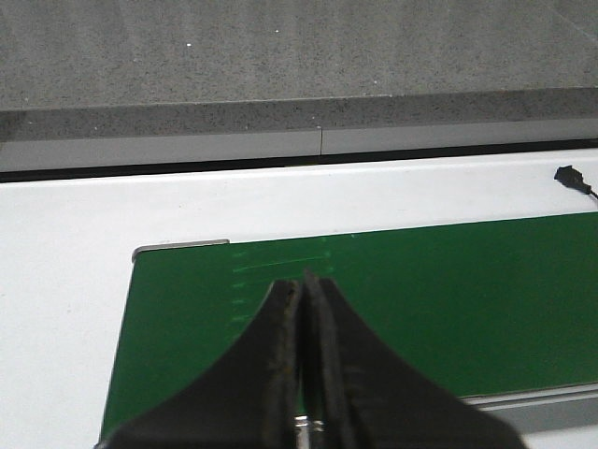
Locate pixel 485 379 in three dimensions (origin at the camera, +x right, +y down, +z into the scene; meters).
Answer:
(0.120, 0.113, 0.298)

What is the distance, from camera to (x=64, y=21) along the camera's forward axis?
67.6cm

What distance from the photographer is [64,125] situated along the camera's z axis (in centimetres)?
51.5

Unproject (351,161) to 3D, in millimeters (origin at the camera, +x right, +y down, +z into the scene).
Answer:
(67, -54, 587)

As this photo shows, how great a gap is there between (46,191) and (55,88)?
119mm

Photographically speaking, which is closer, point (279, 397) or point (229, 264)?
point (279, 397)

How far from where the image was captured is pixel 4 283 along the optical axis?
17.41 inches

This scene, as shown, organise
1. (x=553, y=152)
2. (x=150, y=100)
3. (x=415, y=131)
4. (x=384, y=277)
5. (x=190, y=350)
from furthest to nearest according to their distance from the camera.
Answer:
(x=553, y=152) > (x=415, y=131) > (x=150, y=100) > (x=384, y=277) > (x=190, y=350)

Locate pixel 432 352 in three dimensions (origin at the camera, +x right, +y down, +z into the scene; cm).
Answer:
(9.0, 10.1, 31.3)

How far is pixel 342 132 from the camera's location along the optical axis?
554mm

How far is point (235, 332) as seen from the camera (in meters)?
0.326

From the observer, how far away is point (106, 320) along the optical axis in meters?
0.412

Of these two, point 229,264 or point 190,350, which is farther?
point 229,264

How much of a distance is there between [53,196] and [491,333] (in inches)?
18.93

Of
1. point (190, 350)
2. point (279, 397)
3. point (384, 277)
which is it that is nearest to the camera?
point (279, 397)

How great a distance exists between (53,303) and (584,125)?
0.639m

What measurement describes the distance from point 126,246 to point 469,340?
0.340m

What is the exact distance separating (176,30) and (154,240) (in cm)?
33.0

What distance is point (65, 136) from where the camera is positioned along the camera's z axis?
0.525m

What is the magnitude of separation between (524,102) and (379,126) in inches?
6.64

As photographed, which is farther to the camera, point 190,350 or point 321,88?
point 321,88

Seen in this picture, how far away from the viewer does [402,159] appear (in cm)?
59.1

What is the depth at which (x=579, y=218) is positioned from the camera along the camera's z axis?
0.406 m
